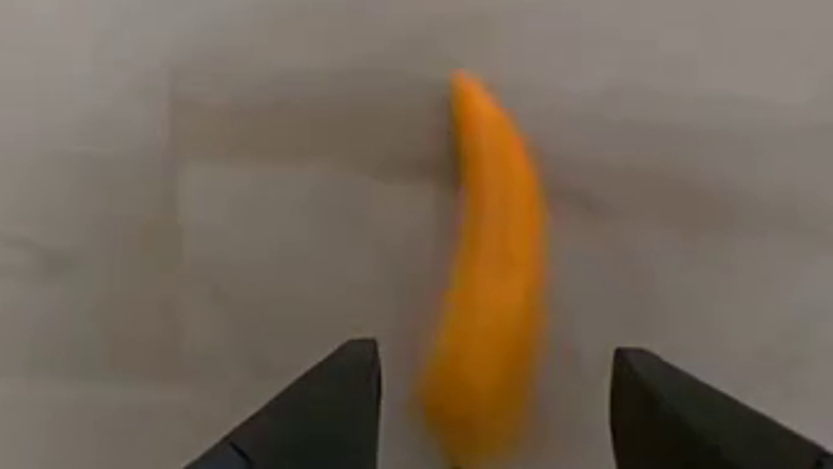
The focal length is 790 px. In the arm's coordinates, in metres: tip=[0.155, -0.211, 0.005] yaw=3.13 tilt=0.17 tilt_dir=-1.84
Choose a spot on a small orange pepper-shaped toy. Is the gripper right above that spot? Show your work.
Small orange pepper-shaped toy: at (487, 306)
Where the gripper would land: (505, 366)
Offset right in the picture ≈ -0.003 m
Offset up in the picture ≈ 0.008 m
Picture right, in the arm's axes = (cos(yaw), sin(yaw)) = (cos(3.13), sin(3.13)) = (-1.000, 0.012)
Picture up, in the arm's axes = (-sin(yaw), cos(yaw)) = (-0.012, -1.000)
Move = offset right * picture right + offset up * picture up = -0.003 * (-1.000, 0.012) + 0.008 * (-0.012, -1.000) = (0.003, -0.008) m
Target = tip + move = (0.155, -0.211) + (0.003, -0.008) = (0.158, -0.219) m
Distance to move = sqrt(0.003^2 + (-0.008)^2) = 0.009 m
Lined up (within 0.02 m)? 0.009 < 0.02, so yes
